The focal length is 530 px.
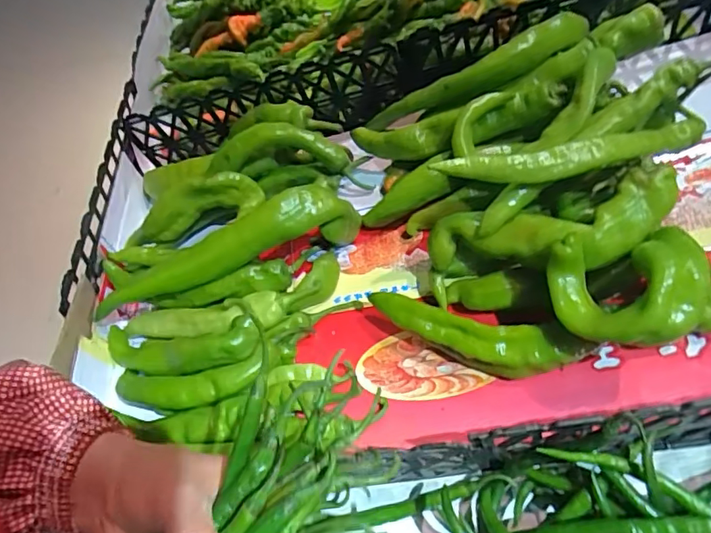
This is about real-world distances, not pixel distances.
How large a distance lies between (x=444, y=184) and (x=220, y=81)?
1.387ft

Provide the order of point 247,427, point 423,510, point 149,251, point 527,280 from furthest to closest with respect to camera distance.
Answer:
point 149,251
point 527,280
point 423,510
point 247,427

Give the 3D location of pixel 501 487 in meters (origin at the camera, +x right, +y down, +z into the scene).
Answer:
(0.112, 0.169, 0.407)

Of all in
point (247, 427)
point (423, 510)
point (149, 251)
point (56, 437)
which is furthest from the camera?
point (149, 251)

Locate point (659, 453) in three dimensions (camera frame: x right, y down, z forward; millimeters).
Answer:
(230, 142, 405)

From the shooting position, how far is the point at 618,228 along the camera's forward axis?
1.412 ft

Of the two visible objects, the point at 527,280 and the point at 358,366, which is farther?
the point at 358,366

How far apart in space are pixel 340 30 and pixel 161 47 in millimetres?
381

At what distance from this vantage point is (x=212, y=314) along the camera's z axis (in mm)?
544

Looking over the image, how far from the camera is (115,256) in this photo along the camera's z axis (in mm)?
635

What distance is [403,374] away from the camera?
0.510 meters

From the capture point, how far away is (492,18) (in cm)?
60.5

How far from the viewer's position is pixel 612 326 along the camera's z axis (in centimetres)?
38.4

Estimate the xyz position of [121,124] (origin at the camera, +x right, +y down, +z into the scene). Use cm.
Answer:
(-31.7, -19.2, 70.6)

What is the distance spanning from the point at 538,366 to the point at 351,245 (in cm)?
24.4

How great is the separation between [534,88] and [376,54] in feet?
0.681

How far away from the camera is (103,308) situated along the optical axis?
571 millimetres

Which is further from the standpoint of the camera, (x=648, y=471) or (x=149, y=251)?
(x=149, y=251)

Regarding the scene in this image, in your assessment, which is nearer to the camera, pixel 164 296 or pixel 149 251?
pixel 164 296

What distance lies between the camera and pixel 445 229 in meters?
0.498

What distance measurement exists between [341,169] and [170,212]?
0.215 metres

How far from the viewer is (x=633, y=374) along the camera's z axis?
0.456 meters

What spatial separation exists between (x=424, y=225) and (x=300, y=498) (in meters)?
0.375
